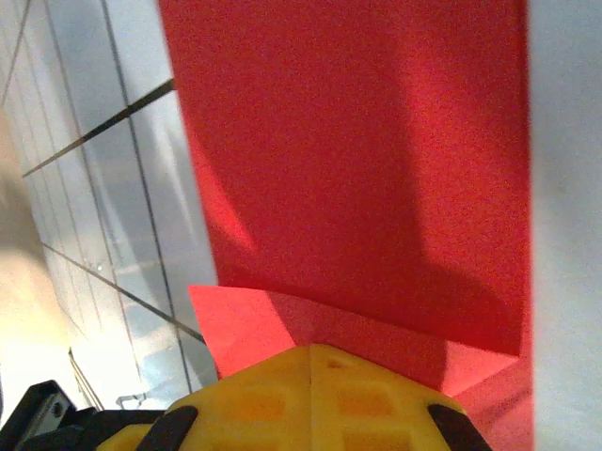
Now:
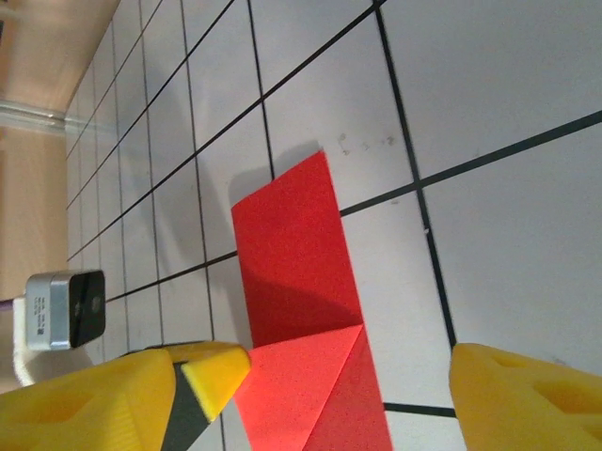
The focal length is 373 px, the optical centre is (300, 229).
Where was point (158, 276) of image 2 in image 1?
[79, 131]
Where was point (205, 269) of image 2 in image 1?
[129, 120]
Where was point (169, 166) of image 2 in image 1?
out of view
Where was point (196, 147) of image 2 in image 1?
out of view
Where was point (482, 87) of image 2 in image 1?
out of view
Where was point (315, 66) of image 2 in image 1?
out of view
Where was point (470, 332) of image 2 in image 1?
out of view
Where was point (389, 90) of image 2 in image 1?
out of view
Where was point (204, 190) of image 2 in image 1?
out of view
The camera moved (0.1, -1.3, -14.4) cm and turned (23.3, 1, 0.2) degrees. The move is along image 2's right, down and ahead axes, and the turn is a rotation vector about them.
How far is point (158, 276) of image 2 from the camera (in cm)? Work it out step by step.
Match in image 1: (79, 131)
Lens distortion: small
With the camera's turn undone = (79, 131) rotated by (-23.3, -1, -0.2) degrees = (75, 286)
Shift in x = 75 - 158 = -83 px
Pixels from centre = 75 - 300 = -225 px
Depth = (focal length × move right - pixels from centre × move ahead) / shift = (373 × 0.1 - (-225) × (-14.4)) / (-83) = (37.3 - 3240) / (-83) = -3202.7 / (-83) = 38.6 cm
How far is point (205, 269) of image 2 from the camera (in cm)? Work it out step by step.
Match in image 1: (129, 120)
Lens distortion: small
With the camera's turn undone = (129, 120) rotated by (-23.3, -1, -0.2) degrees = (127, 275)
Shift in x = 127 - 205 = -78 px
Pixels from centre = 127 - 300 = -173 px
Depth = (focal length × move right - pixels from centre × move ahead) / shift = (373 × 0.1 - (-173) × (-14.4)) / (-78) = (37.3 - 2491.2) / (-78) = -2453.9 / (-78) = 31.5 cm
